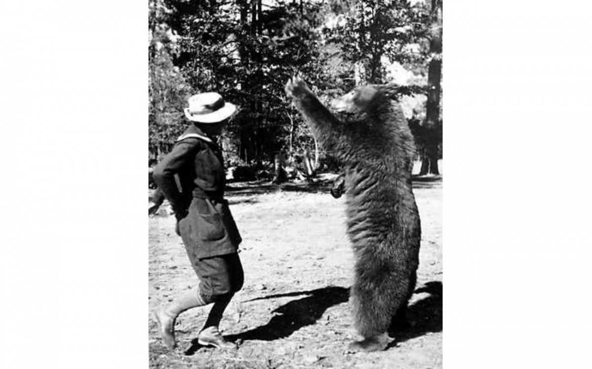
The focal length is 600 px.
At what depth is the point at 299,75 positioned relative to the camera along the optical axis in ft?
15.2

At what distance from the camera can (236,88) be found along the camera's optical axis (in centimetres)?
464

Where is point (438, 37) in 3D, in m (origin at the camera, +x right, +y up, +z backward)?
(1.12, 1.15, -4.67)

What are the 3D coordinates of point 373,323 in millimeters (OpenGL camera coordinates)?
(560, -1010, -4316)

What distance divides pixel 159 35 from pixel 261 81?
0.88m

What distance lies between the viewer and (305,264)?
4691 mm

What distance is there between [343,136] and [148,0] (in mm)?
1835

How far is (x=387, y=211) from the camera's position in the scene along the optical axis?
14.2 feet

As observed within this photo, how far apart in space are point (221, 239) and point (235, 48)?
1571 mm

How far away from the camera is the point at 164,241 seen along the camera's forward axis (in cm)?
451

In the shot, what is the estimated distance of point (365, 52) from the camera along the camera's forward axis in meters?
4.71

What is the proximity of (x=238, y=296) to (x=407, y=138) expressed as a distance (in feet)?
5.74

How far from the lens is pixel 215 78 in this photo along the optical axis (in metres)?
4.63

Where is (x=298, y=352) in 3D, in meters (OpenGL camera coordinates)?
(0.02, -1.24, -4.39)

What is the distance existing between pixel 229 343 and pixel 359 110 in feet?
6.54

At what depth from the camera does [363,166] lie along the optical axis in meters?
4.39

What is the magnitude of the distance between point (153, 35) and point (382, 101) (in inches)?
72.6

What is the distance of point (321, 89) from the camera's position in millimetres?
4641
